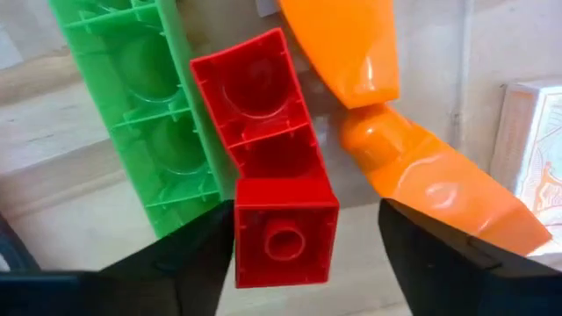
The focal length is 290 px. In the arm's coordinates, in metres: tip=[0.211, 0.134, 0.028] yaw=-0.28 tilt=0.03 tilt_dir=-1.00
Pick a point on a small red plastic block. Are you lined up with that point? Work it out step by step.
Small red plastic block: pixel (273, 206)
Spot straight below the gripper: (309, 210)
Offset right in the picture ≈ -0.014 m
Offset up in the picture ≈ 0.015 m
Picture right, in the arm's axes = (cos(yaw), sin(yaw)) = (cos(-0.28), sin(-0.28)) = (0.961, -0.276)
Picture up, in the arm's axes = (-sin(yaw), cos(yaw)) = (0.276, 0.961)
Move = offset right * picture right + offset up * picture up = -0.014 * (0.961, -0.276) + 0.015 * (0.276, 0.961) = (-0.009, 0.018) m
Target = tip + move = (0.211, 0.134) + (-0.009, 0.018) = (0.202, 0.152) m
Length of the move = sqrt((-0.009)^2 + 0.018^2) = 0.02012 m
Lined up (within 0.02 m)? 0.02012 >= 0.02, so no
